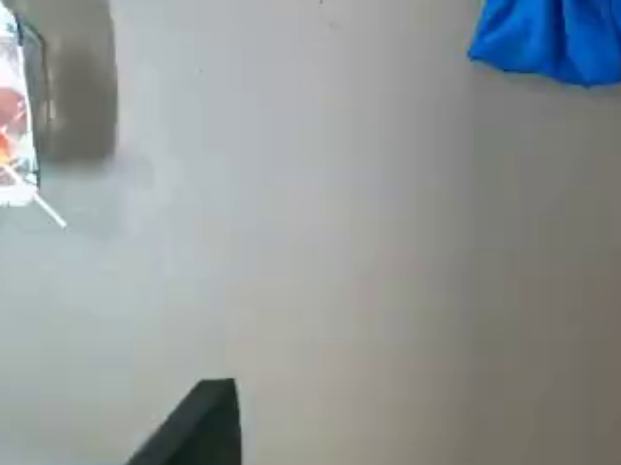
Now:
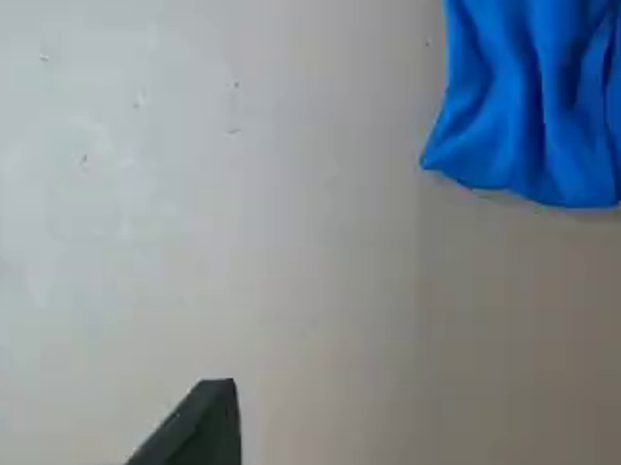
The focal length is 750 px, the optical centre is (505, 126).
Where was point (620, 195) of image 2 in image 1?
out of view
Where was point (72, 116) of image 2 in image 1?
[191, 36]
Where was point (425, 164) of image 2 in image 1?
[471, 56]
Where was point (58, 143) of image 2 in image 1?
[181, 59]
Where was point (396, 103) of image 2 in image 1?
[446, 10]
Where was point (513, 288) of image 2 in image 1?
[546, 158]
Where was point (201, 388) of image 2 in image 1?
on the gripper
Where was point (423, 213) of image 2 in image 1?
[471, 99]
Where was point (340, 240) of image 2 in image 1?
[405, 125]
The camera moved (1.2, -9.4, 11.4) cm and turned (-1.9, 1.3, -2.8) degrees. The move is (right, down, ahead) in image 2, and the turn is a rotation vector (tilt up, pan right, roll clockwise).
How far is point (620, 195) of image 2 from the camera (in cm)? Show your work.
In image 1: out of view, so can't triangulate
Estimated depth: about 43.2 cm
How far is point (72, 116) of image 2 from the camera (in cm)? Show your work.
In image 1: (191, 36)
Lens distortion: small
Corrected for the turn = (191, 36) rotated by (1.9, -1.3, 2.8) degrees = (175, -6)
Shift in y = -6 - 116 = -122 px
Pixels from centre = -6 - 126 = -132 px
Depth = (focal length * move down - pixels from centre * move ahead) / shift = (750 * (-9.4) - (-132) * 11.4) / (-122) = (-7050 - (-1504.8)) / (-122) = -5545.2 / (-122) = 45.5 cm
